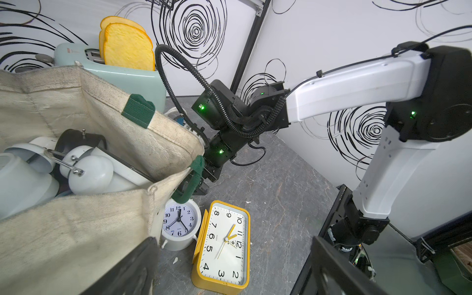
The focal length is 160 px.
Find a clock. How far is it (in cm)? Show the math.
Location: (220, 269)
Edges: (196, 242), (249, 252)
Size in pixels = √((249 - 196)² + (252 - 242)²) = 54 px
Actual size ≈ 10.8 cm
Distance from the camera = focal length × actual size / size in pixels = 160 × 10.8 / 54 = 32.0 cm
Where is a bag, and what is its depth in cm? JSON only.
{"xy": [66, 240], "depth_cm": 12.5}
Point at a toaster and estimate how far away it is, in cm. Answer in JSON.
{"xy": [135, 81], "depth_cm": 40.3}
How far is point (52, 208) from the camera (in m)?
0.115
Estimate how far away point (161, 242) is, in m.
0.296
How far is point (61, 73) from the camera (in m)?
0.228
